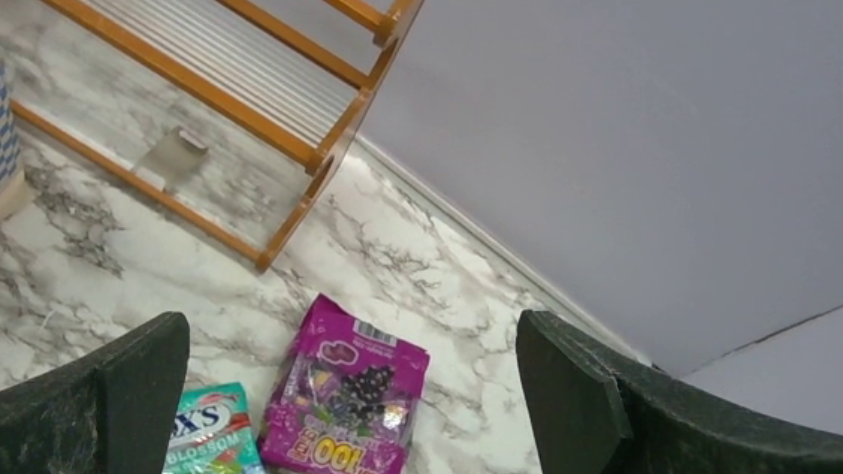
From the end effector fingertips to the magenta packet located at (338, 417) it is 412 mm.
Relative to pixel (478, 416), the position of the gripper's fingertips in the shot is higher.
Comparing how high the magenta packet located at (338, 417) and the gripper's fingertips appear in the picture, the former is lower.
